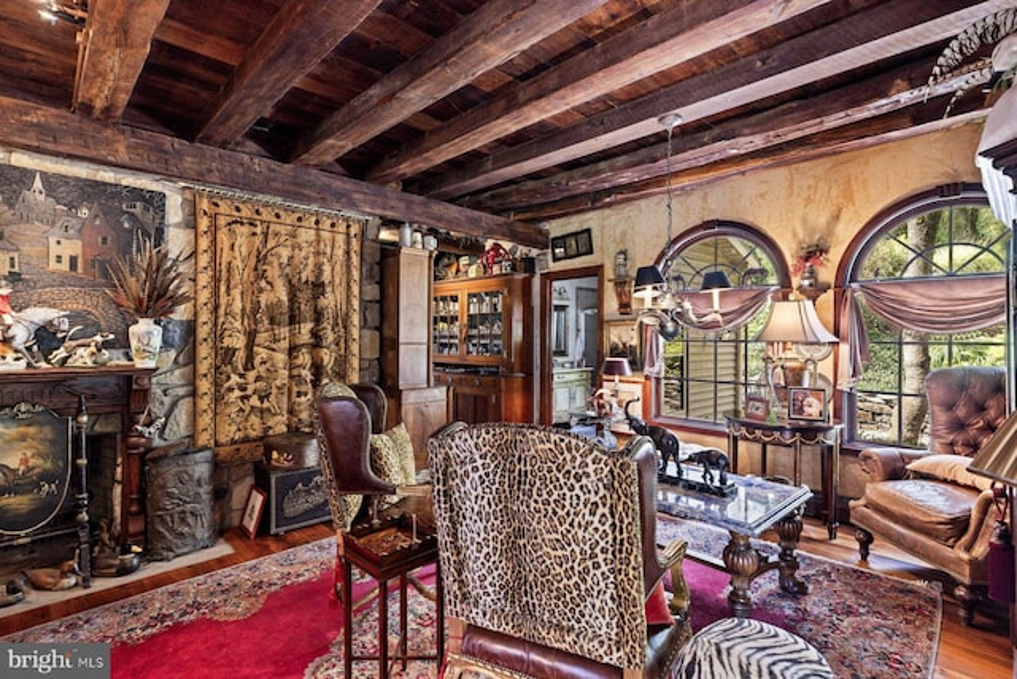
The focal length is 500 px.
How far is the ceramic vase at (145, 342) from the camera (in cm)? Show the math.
Opposite edges: (145, 318), (145, 367)
Physical span ≈ 31.3 cm
Span in the image = 367 − 318 = 49 px
Distance from the camera = focal length × physical span ÷ span in the image = 500 × 31.3 ÷ 49 = 319.4 cm
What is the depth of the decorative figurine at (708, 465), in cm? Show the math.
Opposite edges: (684, 460), (728, 460)
Physical span ≈ 24.4 cm
Span in the image = 728 − 684 = 44 px
Distance from the camera = focal length × physical span ÷ span in the image = 500 × 24.4 ÷ 44 = 277.3 cm
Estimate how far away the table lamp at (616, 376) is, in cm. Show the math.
Opposite edges: (616, 356), (616, 401)
Physical span ≈ 37.3 cm
Span in the image = 401 − 356 = 45 px
Distance from the camera = focal length × physical span ÷ span in the image = 500 × 37.3 ÷ 45 = 414.4 cm
